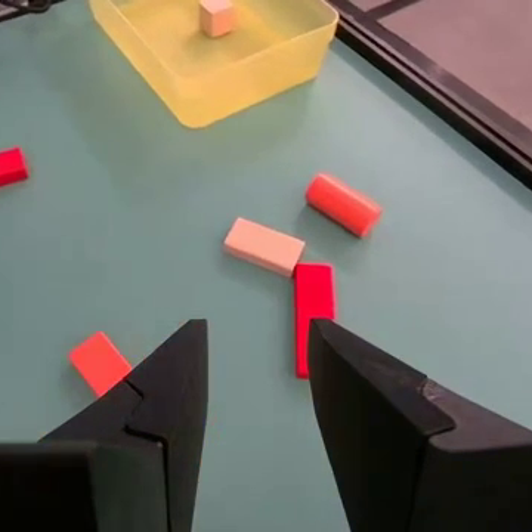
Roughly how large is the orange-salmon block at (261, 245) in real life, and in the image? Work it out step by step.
True size ~ 6.1 cm
Edge pixels: (229, 232), (298, 260)
Apparent size = sqrt((298 - 229)**2 + (260 - 232)**2) = 74 px
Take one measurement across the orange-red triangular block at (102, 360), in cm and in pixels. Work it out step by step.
True size ~ 2.8 cm
Edge pixels: (83, 376), (116, 350)
Apparent size = sqrt((116 - 83)**2 + (376 - 350)**2) = 42 px
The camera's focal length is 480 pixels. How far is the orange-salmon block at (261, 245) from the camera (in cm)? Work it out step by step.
Depth = focal length * true size / apparent size = 480 * 6.1 / 74 = 39.6 cm
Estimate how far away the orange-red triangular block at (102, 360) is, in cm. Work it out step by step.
Depth = focal length * true size / apparent size = 480 * 2.8 / 42 = 32.0 cm
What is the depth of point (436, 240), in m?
0.414
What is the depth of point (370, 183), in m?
0.447
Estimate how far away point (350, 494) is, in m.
0.083
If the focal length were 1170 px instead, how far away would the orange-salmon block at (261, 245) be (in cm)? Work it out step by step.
Depth = focal length * true size / apparent size = 1170 * 6.1 / 74 = 96.4 cm
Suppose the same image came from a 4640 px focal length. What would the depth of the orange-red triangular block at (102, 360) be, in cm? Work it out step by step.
Depth = focal length * true size / apparent size = 4640 * 2.8 / 42 = 309.3 cm
